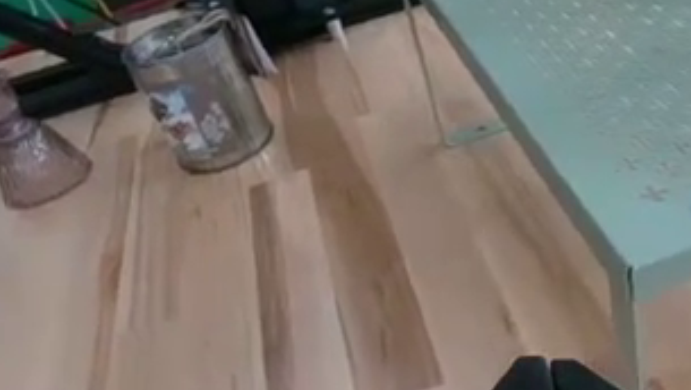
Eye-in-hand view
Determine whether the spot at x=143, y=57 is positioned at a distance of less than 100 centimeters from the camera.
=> yes
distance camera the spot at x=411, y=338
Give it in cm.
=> 38.0
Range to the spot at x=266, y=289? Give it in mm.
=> 449
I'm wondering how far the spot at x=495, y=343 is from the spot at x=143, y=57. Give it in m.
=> 0.325
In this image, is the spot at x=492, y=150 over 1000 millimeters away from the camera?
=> no
